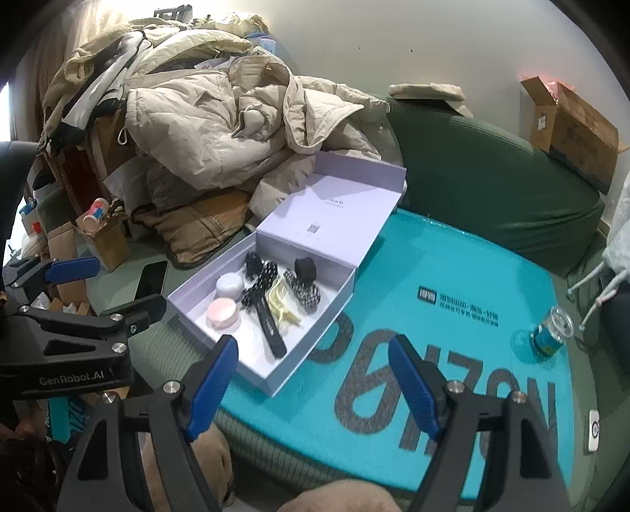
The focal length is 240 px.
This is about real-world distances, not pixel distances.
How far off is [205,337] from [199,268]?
0.709 ft

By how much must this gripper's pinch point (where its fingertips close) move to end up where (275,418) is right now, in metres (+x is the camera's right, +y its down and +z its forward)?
(-0.049, 0.149, 0.139)

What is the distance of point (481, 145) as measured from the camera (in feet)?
1.52

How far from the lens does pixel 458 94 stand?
0.43m

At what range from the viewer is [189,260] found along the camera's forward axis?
0.48 metres

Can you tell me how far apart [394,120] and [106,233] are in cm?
80.4

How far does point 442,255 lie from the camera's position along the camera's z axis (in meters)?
0.51

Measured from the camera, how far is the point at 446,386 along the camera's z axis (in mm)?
69

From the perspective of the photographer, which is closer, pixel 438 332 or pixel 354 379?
pixel 354 379

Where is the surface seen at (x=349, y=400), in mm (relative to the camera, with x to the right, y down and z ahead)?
(49, 169, 287)

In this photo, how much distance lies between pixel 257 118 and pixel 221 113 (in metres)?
0.11

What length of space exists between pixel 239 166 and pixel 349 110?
282 millimetres

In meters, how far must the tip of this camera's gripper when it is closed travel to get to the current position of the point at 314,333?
0.21

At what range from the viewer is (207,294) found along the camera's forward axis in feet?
1.37

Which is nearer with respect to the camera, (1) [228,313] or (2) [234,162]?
(1) [228,313]

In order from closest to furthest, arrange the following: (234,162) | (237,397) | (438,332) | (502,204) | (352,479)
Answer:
1. (352,479)
2. (237,397)
3. (438,332)
4. (234,162)
5. (502,204)

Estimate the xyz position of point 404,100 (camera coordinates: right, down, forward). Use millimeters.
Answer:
(255, -475, 510)

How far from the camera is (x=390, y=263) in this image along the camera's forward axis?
1.609ft

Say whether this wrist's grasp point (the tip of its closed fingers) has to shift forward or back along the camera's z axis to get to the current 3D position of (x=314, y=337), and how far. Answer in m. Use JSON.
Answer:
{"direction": "forward", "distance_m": 0.203}

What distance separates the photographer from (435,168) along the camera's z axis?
0.57m

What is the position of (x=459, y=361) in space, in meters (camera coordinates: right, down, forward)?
(0.235, 0.142, 0.319)

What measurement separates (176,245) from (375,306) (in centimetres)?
44.7

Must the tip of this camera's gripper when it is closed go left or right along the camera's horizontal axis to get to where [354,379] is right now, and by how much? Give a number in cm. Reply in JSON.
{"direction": "right", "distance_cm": 5.7}

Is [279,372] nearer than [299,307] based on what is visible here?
Yes

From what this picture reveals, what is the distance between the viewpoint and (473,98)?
0.47m

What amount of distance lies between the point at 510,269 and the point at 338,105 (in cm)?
60.2

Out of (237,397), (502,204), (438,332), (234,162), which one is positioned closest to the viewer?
(237,397)
